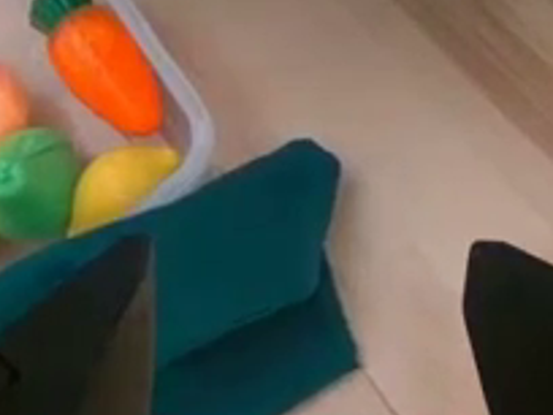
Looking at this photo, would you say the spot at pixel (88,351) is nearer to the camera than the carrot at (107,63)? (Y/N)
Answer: Y
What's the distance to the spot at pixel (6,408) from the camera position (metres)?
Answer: around 0.065 m
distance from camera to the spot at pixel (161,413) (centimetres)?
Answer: around 36.7 cm
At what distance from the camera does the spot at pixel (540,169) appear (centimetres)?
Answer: around 36.6 cm
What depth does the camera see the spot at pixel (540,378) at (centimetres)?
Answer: around 9.2 cm
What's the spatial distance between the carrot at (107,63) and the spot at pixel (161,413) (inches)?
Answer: around 6.1 in
